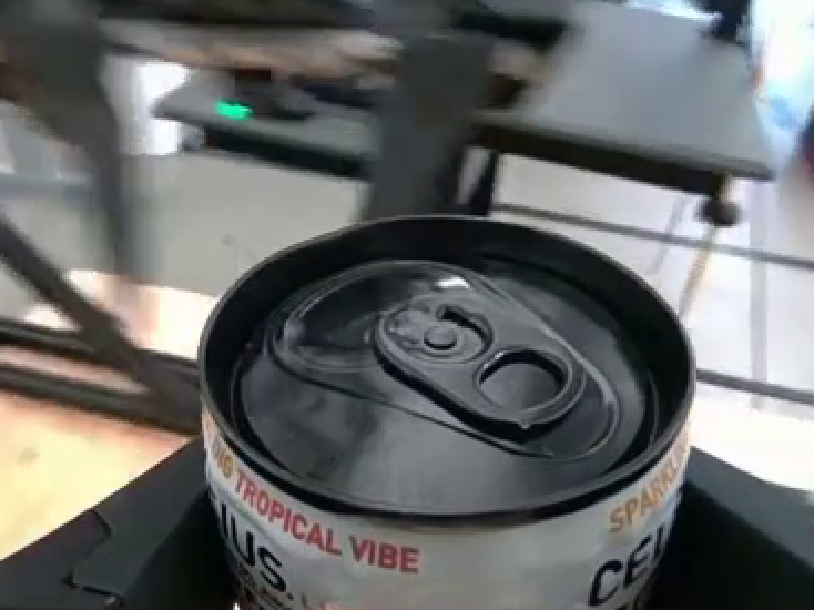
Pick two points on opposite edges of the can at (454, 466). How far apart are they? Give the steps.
Physical span ≈ 5.1 cm
Opposite edges: (205, 466), (686, 466)
Span in pixels = 686 − 205 = 481 px
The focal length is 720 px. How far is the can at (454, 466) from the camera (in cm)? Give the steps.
Distance = focal length × physical span ÷ span in pixels = 720 × 5.1 ÷ 481 = 7.6 cm
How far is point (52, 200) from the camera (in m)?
2.336
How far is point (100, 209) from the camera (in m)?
0.191
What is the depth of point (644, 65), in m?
1.014
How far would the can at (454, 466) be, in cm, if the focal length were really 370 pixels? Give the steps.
Distance = focal length × physical span ÷ span in pixels = 370 × 5.1 ÷ 481 = 3.9 cm
